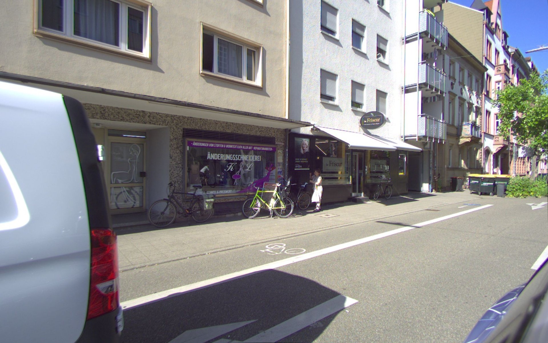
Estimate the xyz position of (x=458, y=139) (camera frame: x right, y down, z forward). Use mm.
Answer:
(14936, -2151, 22449)

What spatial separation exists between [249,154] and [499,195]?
1691 centimetres

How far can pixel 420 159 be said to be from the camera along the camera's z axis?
1952 cm

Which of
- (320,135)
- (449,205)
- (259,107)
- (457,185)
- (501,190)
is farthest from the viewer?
(457,185)

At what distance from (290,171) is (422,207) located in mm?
6040

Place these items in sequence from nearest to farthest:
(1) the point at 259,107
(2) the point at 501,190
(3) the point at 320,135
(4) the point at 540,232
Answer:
(4) the point at 540,232 → (1) the point at 259,107 → (3) the point at 320,135 → (2) the point at 501,190

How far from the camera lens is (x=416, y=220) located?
354 inches

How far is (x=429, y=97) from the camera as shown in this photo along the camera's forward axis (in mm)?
18335

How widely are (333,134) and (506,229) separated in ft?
19.4

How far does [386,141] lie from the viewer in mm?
13025

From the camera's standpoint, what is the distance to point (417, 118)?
1579cm

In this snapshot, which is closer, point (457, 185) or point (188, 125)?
point (188, 125)

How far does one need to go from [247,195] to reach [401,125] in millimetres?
11347

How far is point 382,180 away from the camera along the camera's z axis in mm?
14140

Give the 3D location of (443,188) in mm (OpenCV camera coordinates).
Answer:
(11858, 1340, 19440)

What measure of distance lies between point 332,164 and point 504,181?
13603 millimetres

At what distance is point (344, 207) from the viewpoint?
37.5 feet

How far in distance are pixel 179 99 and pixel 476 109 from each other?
27901mm

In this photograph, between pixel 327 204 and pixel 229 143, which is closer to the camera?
pixel 229 143

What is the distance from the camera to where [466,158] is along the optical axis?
78.1 ft

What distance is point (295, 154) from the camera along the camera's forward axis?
416 inches

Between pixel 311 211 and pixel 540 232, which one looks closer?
pixel 540 232

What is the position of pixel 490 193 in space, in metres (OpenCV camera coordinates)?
(14.79, 1.63, 19.02)
